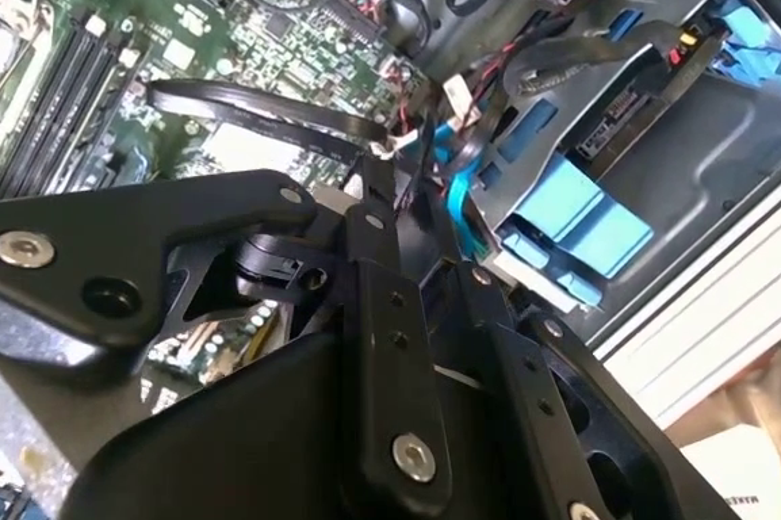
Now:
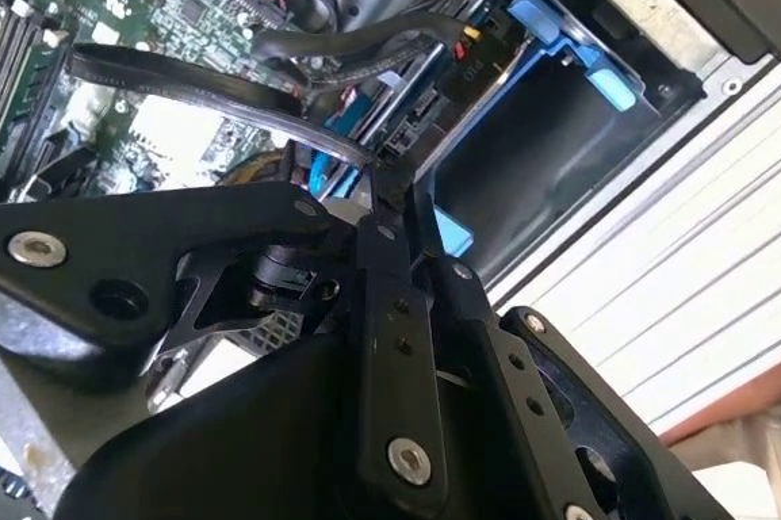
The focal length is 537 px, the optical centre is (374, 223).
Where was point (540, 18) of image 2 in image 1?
[750, 24]
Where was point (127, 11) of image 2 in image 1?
[206, 28]
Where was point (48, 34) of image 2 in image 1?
[125, 54]
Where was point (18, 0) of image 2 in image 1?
[93, 20]
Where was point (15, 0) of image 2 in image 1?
[90, 20]
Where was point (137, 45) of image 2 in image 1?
[214, 63]
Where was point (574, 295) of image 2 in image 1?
hidden
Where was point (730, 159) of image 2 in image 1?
hidden
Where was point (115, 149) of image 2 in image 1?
[179, 172]
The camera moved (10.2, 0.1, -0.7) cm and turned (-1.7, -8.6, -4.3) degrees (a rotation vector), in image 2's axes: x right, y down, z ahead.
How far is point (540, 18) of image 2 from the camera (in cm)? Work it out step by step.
Same point in image 1: (750, 24)
Lens distortion: small
With the camera's turn undone = (750, 24) rotated by (1.7, 8.6, 4.3) degrees = (909, 14)
Parallax in x = 909 − 540 = 369 px
Pixels from centre = 909 − 374 = 535 px
Depth = (focal length × move right − pixels from centre × move ahead) / parallax = (537 × 10.2 − 535 × (-0.7)) / 369 = (5477.4 − (-374.5)) / 369 = 5851.9 / 369 = 15.9 cm
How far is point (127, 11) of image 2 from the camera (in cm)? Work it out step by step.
Same point in image 1: (206, 28)
Lens distortion: small
With the camera's turn undone = (206, 28) rotated by (1.7, 8.6, 4.3) degrees = (305, 8)
Parallax in x = 305 − 127 = 178 px
Pixels from centre = 305 − 374 = -69 px
Depth = (focal length × move right − pixels from centre × move ahead) / parallax = (537 × 10.2 − (-69) × (-0.7)) / 178 = (5477.4 − 48.3) / 178 = 5429.1 / 178 = 30.5 cm
